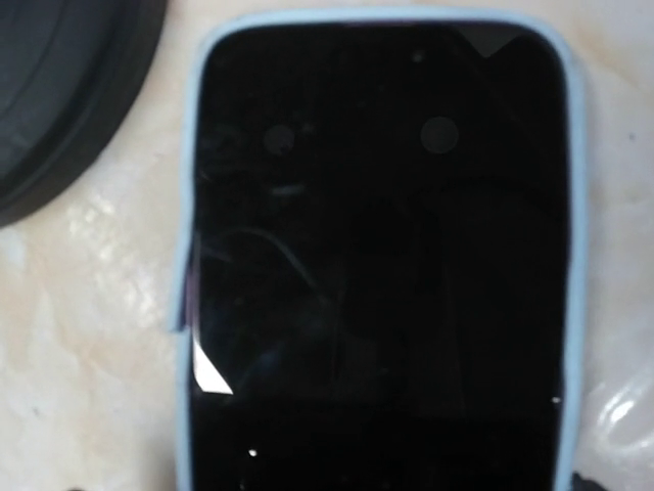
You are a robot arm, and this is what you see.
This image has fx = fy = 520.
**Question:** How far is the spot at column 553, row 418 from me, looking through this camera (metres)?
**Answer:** About 0.090 metres.

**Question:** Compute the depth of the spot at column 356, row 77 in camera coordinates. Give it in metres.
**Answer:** About 0.094 metres.

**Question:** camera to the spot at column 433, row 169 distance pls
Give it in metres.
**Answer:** About 0.092 metres.

